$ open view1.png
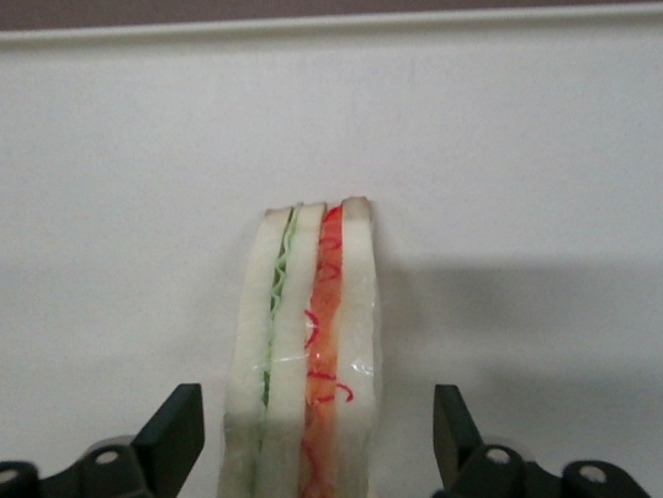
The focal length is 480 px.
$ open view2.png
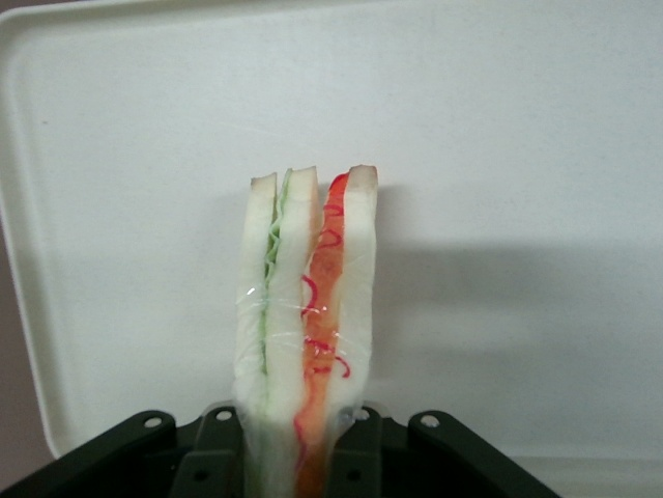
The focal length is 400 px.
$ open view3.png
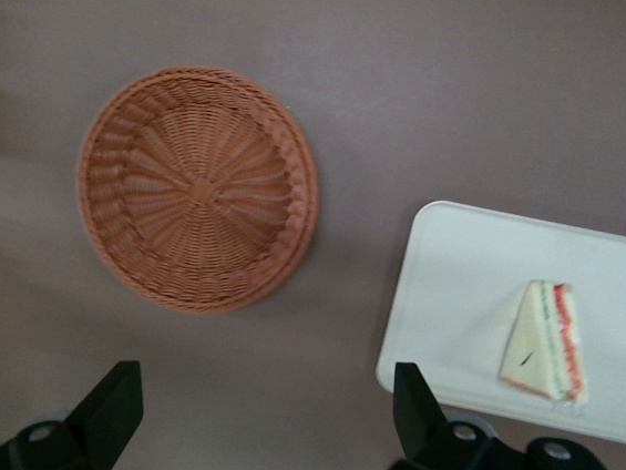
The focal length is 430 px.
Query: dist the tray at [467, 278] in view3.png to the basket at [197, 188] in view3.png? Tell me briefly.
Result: Around 0.36 meters.
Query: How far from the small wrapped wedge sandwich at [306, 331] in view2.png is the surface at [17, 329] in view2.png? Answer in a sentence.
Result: My estimate is 0.22 meters.
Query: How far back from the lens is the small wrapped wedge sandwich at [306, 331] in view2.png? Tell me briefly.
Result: Maybe 0.13 meters.
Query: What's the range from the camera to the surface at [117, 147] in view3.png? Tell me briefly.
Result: 0.52 meters, roughly.
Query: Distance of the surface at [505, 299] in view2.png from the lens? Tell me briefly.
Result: Around 0.21 meters.
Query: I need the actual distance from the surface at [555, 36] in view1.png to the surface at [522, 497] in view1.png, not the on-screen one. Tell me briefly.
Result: About 0.18 meters.
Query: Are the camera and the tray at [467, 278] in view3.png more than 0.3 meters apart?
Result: yes
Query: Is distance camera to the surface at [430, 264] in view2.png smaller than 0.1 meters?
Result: no
